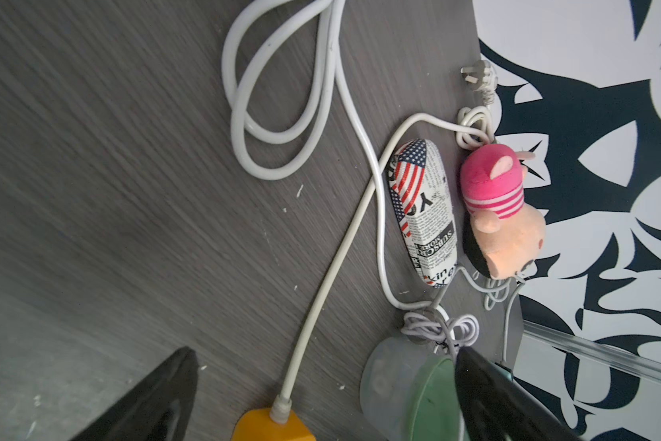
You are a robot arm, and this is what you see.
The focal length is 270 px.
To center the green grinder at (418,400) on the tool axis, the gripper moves 80 mm to the right and 135 mm down.
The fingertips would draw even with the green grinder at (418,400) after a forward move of 66 mm.
